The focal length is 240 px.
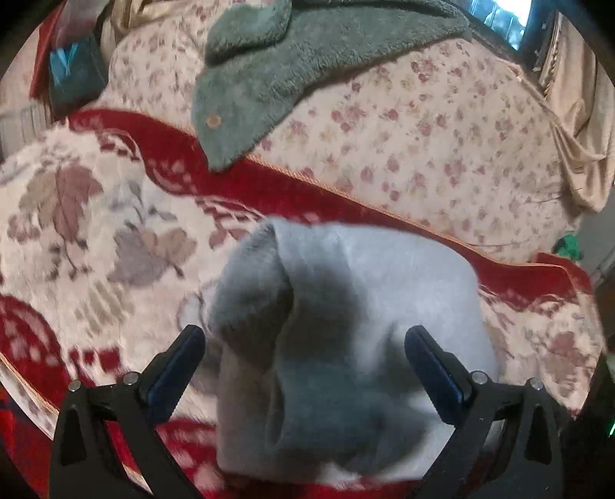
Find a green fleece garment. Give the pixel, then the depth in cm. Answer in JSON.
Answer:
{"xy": [270, 69], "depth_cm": 31.0}

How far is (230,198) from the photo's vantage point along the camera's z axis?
39.3 centimetres

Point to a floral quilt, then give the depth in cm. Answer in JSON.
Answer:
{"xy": [422, 146], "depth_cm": 39.8}

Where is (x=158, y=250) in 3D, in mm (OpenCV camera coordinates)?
(-195, -10, 272)

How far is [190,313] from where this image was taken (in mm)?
219

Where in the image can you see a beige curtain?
[584,126]

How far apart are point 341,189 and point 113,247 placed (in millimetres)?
392

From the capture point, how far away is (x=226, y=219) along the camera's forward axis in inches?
13.95

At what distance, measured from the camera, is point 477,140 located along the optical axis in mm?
385

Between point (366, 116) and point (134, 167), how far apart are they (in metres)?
0.436

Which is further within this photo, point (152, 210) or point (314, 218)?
point (314, 218)

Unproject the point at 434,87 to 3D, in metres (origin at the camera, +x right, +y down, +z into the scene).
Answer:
(0.273, -0.360, 0.345)

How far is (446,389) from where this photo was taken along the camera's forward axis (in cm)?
6.2

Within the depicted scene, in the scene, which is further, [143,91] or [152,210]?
[143,91]

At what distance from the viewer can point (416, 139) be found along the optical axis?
39.5 cm

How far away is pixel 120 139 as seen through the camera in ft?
0.948

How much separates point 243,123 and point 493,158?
573 mm

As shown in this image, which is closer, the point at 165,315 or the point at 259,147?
the point at 165,315

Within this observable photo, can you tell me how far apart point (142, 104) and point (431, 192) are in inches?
26.47

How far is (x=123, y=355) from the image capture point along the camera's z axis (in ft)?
0.542
